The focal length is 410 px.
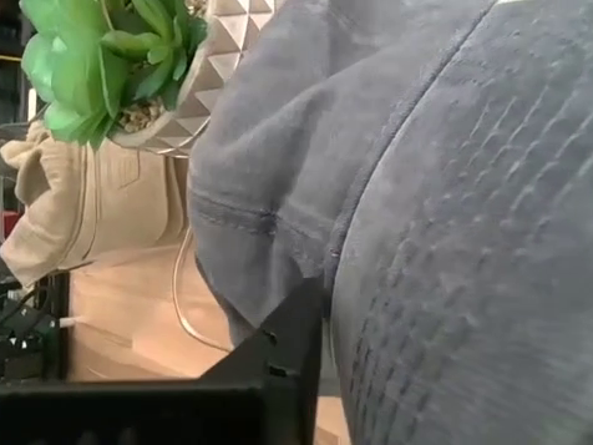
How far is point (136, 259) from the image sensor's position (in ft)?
1.50

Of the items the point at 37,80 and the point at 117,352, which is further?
the point at 117,352

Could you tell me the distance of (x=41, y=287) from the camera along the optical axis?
58.6 cm

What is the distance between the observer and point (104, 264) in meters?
0.51

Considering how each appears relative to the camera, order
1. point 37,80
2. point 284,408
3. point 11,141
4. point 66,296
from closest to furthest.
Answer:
1. point 284,408
2. point 37,80
3. point 11,141
4. point 66,296

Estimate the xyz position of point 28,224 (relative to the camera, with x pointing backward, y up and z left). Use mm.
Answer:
(-378, -2, 248)

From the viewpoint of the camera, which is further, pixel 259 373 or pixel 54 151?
pixel 54 151

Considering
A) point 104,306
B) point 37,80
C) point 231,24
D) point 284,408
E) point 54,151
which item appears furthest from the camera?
point 104,306

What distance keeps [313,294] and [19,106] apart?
12.703 feet

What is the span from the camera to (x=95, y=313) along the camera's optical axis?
1.705 ft

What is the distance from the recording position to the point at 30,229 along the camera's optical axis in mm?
377

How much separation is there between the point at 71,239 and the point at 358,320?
359 mm

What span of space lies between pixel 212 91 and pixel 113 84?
0.155 feet

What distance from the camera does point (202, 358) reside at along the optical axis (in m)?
0.38

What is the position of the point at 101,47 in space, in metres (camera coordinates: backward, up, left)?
(-0.188, 0.080, 0.090)

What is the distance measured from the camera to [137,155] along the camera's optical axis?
35.7cm

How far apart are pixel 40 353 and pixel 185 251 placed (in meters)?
0.32

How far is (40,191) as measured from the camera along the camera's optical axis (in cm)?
39.3

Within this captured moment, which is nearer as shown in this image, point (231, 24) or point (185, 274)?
point (231, 24)

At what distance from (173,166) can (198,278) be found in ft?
0.35

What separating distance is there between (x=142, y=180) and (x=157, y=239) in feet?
0.19

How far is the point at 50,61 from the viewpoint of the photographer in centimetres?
21.3

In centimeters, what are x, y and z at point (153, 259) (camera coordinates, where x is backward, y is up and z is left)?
(-43.5, -4.0, 15.2)
